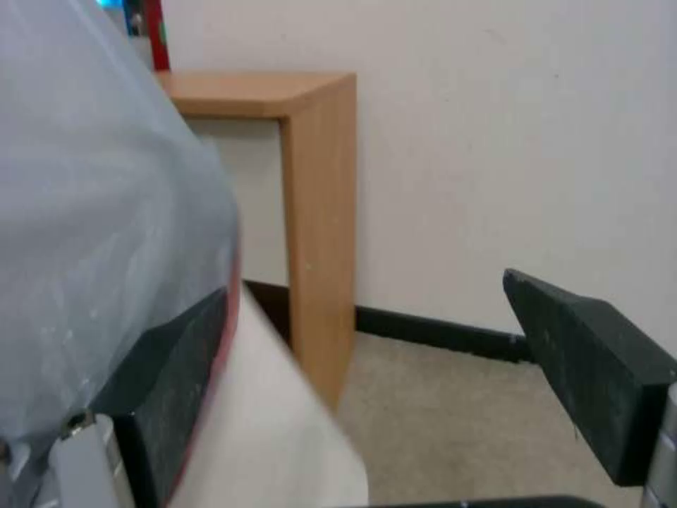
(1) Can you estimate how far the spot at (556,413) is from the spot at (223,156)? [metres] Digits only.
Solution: 0.722
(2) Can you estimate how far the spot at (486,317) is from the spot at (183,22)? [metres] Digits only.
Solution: 0.816
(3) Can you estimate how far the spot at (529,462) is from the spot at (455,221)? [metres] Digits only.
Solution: 0.365
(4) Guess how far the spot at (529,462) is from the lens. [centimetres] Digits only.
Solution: 61.3
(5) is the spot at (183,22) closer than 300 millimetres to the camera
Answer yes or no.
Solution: no
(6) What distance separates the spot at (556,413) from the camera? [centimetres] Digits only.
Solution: 68.8
